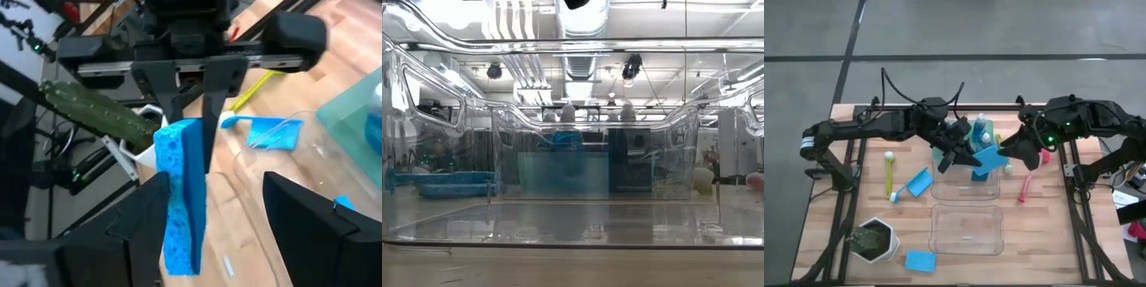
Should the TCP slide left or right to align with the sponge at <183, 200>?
left

